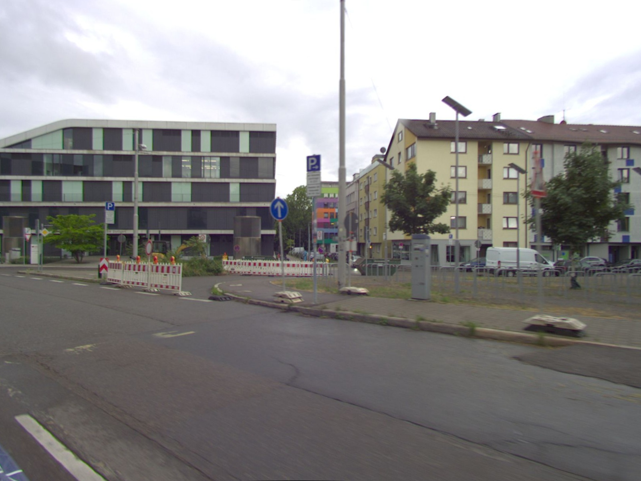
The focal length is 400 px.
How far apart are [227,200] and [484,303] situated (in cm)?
4833

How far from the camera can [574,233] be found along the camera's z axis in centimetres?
1752

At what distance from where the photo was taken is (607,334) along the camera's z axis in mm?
7207

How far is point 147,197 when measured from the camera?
55.1m

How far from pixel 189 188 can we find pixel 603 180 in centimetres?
4872

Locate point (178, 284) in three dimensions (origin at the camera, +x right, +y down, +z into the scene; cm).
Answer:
(-508, 153, 1399)

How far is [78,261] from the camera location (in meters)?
43.2

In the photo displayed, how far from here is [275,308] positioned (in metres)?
11.3

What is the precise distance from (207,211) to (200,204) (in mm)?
3257

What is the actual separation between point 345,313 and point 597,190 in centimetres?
1400

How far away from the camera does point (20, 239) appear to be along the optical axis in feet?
152

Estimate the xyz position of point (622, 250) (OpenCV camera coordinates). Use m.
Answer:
(35.41, 1.15, 49.08)

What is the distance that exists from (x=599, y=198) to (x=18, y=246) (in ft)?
184

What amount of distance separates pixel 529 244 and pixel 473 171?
402 inches

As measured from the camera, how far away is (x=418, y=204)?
57.5 ft

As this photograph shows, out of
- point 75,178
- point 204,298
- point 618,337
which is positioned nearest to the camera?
point 618,337

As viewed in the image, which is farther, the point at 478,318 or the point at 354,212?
the point at 354,212

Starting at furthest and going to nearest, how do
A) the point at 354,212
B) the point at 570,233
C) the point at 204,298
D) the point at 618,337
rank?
1. the point at 354,212
2. the point at 570,233
3. the point at 204,298
4. the point at 618,337

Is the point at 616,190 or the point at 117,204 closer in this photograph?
the point at 616,190

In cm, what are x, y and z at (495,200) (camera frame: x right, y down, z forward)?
(1964, -437, 4615)

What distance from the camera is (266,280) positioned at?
30.0 metres

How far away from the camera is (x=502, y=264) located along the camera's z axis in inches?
1322

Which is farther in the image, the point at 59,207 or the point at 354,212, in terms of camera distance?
the point at 354,212
